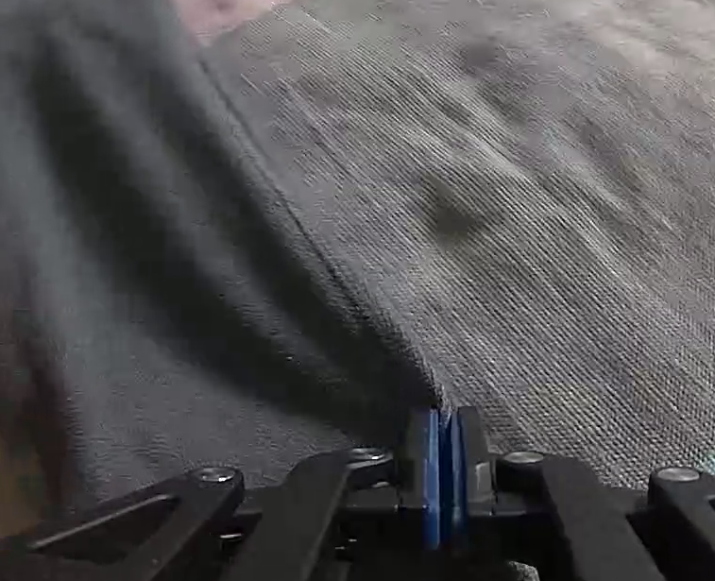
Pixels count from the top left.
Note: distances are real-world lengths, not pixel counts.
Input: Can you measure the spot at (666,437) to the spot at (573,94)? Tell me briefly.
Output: The distance is about 12.1 cm.
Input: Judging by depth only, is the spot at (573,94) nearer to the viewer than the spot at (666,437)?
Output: no
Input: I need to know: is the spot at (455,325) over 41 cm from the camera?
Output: no
